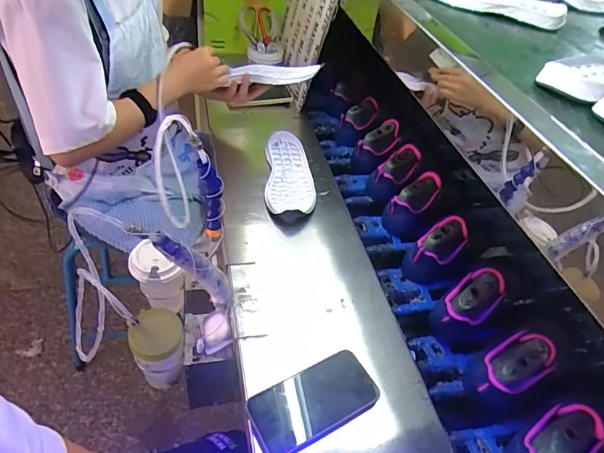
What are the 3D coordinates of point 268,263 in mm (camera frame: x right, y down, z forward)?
(-57, 61, 704)

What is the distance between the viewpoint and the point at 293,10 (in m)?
1.225

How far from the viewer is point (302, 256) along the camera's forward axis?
727 mm

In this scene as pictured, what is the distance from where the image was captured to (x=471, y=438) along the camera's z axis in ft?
1.894

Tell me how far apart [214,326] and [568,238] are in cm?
64.0

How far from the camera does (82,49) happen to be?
62.9 cm

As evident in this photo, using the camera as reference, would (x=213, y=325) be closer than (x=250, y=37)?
Yes

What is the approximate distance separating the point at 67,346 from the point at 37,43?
1.071 m

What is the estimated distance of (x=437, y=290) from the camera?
788 millimetres

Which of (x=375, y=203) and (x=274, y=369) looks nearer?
(x=274, y=369)

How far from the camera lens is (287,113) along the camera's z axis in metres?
1.173

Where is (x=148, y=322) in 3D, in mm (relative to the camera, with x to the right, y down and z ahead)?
(-229, 143, 627)

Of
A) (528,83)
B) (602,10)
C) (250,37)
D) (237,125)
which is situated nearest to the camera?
(528,83)

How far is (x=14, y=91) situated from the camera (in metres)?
0.743

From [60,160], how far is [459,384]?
2.327 feet

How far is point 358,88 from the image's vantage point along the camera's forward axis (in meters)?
1.112

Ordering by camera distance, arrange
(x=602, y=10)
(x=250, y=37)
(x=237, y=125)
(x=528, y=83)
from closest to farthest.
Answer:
(x=528, y=83) < (x=602, y=10) < (x=250, y=37) < (x=237, y=125)

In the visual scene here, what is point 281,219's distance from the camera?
2.583ft

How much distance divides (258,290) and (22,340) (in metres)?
1.158

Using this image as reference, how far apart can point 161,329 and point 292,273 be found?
218mm

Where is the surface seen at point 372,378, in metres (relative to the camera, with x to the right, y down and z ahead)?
(0.097, 0.208, 0.575)

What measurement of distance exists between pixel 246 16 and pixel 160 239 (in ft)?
3.230

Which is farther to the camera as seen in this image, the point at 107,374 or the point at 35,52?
the point at 107,374
